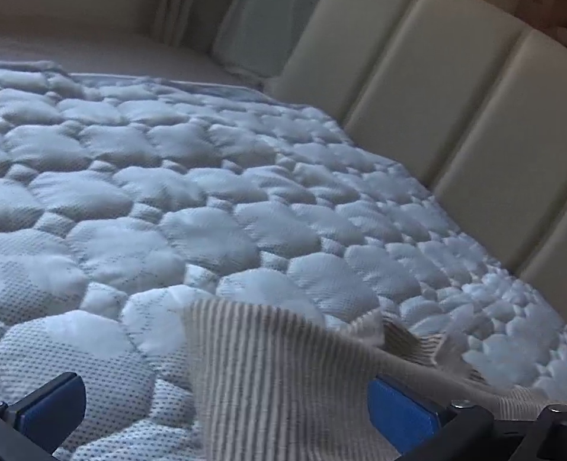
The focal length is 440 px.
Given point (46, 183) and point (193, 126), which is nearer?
point (46, 183)

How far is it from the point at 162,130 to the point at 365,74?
0.412 metres

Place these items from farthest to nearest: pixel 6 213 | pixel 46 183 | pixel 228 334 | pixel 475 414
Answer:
1. pixel 46 183
2. pixel 6 213
3. pixel 228 334
4. pixel 475 414

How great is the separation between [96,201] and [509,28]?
61.6 cm

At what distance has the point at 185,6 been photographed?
129.0 centimetres

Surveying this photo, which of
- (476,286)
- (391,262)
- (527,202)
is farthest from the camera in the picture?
(527,202)

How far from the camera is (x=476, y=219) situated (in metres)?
0.611

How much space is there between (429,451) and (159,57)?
4.084 feet

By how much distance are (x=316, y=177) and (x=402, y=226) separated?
11.2 cm

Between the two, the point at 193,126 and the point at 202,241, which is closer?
the point at 202,241

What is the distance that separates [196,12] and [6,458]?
1.512m

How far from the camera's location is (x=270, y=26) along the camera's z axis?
1313 millimetres

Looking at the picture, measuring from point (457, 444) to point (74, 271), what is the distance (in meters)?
0.212

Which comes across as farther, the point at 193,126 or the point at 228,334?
the point at 193,126

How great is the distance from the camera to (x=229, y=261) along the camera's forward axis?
297 mm

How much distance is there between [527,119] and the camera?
21.75 inches

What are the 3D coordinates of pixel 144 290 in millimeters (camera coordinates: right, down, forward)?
(-78, 33, 240)

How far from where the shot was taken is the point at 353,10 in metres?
0.694

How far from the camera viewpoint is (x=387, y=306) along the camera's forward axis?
341 millimetres

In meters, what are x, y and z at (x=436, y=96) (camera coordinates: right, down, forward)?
(0.236, -0.204, 0.630)

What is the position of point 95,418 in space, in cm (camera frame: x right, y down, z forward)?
(-7.8, 7.8, 16.2)

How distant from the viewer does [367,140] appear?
2.315 ft

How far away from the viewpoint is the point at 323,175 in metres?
0.495
